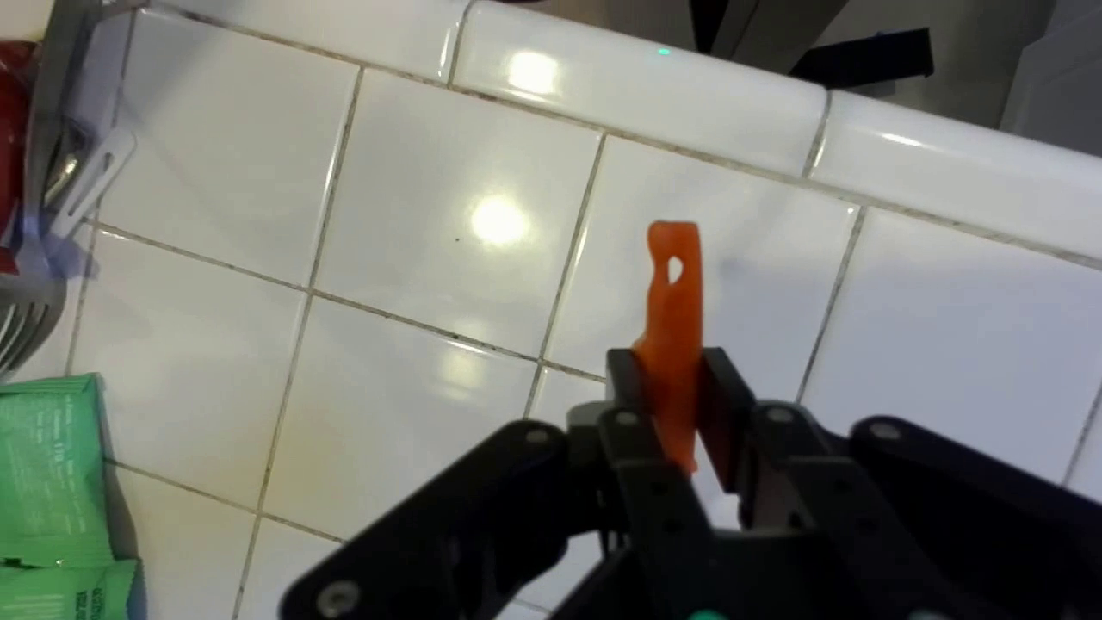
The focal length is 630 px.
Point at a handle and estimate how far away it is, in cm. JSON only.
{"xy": [677, 301], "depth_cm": 16.0}
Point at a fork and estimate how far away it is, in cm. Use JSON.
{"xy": [37, 289], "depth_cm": 30.3}
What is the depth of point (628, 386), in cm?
14.7
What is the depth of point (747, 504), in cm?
13.3
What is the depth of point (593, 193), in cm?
27.2
